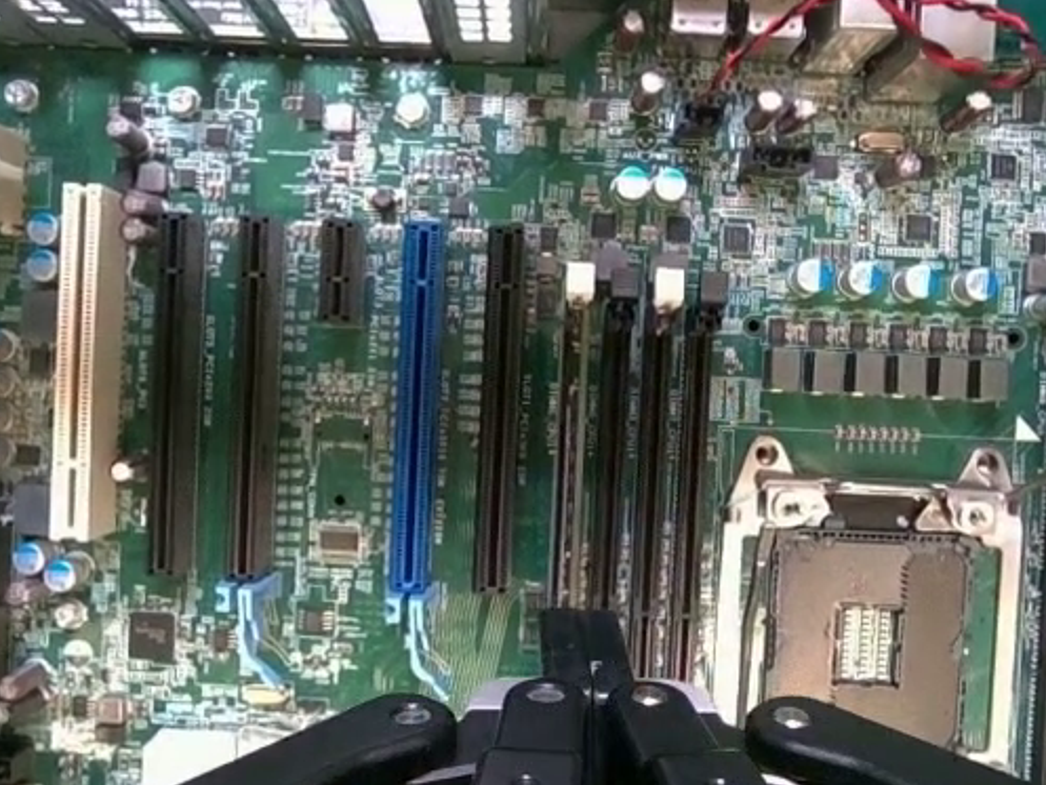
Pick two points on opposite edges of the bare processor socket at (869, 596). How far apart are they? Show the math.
Actual span ≈ 7.6 cm
Edge pixels: (722, 588), (1018, 606)
Apparent span = √((1018 − 722)² + (606 − 588)²) = 297 px
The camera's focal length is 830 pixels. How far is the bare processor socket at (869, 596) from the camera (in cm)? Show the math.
Distance from the camera = focal length × actual span ÷ apparent span = 830 × 7.6 ÷ 297 = 21.2 cm
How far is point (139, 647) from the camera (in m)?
0.21
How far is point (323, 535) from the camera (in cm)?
21.2
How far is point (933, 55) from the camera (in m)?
0.18
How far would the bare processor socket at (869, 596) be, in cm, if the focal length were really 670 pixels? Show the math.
Distance from the camera = focal length × actual span ÷ apparent span = 670 × 7.6 ÷ 297 = 17.1 cm
